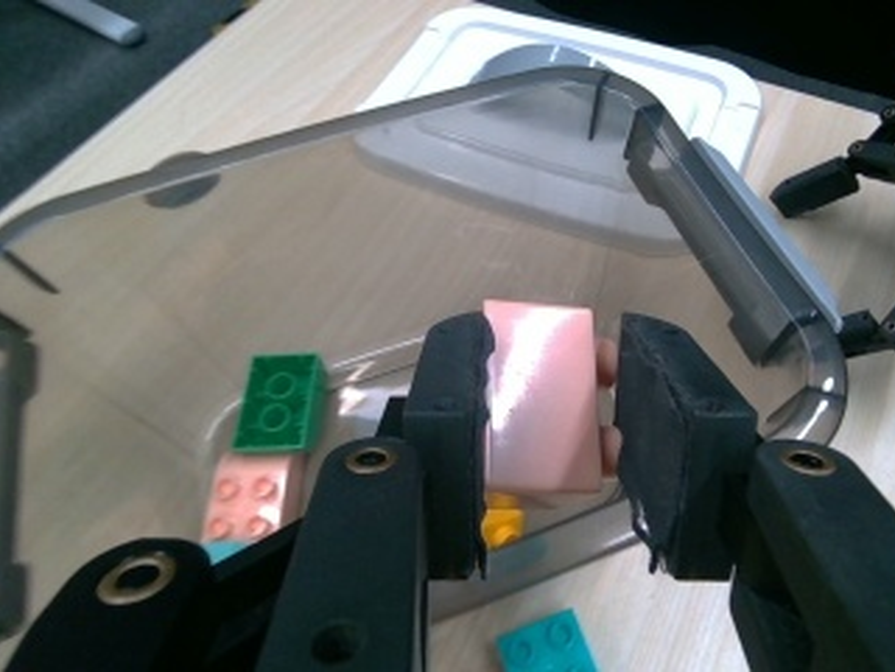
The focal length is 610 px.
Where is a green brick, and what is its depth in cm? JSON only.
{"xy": [283, 401], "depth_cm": 27.4}
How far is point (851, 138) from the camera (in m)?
0.382
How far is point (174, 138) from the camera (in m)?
0.406
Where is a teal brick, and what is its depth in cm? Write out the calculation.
Location: (543, 648)
Opposite edges: (499, 641), (583, 641)
Apparent span = 583 - 499 = 84 px
Real span ≈ 3.1 cm
Distance from the camera = focal length × real span / apparent span = 610 × 3.1 / 84 = 22.5 cm
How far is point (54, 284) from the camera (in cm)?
20.6
